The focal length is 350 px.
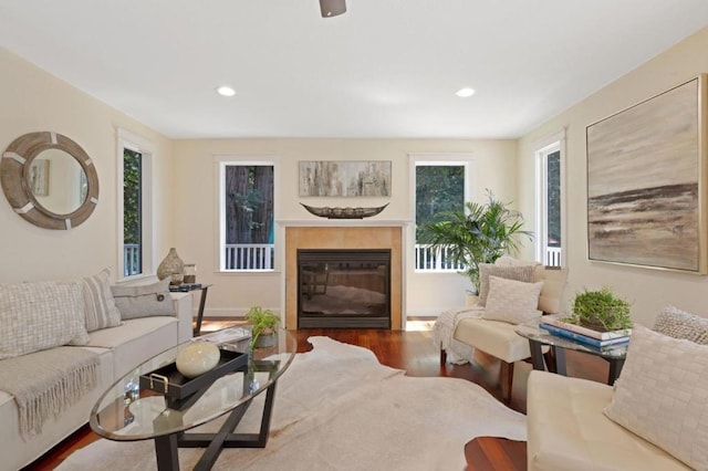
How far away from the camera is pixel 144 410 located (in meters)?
1.49

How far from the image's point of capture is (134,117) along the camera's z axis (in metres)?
4.02

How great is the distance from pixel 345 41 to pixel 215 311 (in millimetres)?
3965

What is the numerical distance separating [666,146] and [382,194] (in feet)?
9.92

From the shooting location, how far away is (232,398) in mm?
1600

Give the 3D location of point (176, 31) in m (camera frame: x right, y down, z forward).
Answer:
(-1.18, -1.36, 2.31)

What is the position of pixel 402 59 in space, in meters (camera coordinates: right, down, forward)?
(0.37, -1.36, 2.68)

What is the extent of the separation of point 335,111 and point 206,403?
3.14 m

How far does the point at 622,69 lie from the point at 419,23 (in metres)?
1.88

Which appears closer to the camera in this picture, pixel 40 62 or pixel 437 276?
pixel 40 62

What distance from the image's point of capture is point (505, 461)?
1.82m

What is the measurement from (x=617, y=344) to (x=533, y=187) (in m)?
2.98

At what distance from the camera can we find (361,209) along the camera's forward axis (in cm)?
446

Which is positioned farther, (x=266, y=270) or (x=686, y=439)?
(x=266, y=270)

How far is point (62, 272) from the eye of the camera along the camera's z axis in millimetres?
3037

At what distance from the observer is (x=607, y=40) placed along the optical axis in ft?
7.95

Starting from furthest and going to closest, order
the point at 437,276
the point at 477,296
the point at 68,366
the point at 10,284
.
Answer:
the point at 437,276 → the point at 477,296 → the point at 10,284 → the point at 68,366

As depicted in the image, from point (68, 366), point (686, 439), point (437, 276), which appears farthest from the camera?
point (437, 276)

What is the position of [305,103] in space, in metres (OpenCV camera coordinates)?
(-0.50, -1.37, 3.60)

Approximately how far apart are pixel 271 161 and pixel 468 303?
10.7 feet

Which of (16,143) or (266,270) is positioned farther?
(266,270)

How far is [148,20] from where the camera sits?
2193mm

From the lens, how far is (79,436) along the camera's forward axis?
6.85 ft
